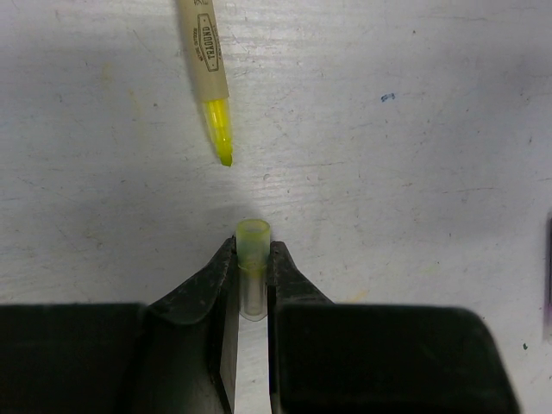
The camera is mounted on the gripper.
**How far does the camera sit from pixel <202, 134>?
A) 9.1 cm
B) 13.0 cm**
B) 13.0 cm

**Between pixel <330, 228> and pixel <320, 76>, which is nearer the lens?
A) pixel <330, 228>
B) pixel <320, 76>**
B) pixel <320, 76>

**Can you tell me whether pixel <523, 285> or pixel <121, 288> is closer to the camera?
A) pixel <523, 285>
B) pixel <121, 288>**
B) pixel <121, 288>

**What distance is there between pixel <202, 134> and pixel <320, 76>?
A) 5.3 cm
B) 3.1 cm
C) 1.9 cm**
A) 5.3 cm

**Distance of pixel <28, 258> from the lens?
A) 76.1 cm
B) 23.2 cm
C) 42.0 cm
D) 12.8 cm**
D) 12.8 cm

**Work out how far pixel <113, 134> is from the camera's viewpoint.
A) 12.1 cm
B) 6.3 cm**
A) 12.1 cm

